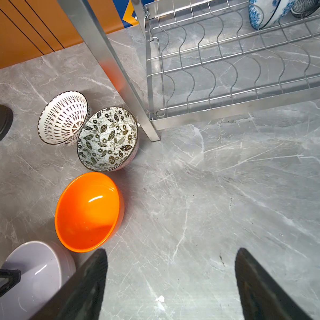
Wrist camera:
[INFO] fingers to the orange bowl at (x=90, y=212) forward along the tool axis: 17.6 centimeters
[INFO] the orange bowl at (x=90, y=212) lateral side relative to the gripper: left
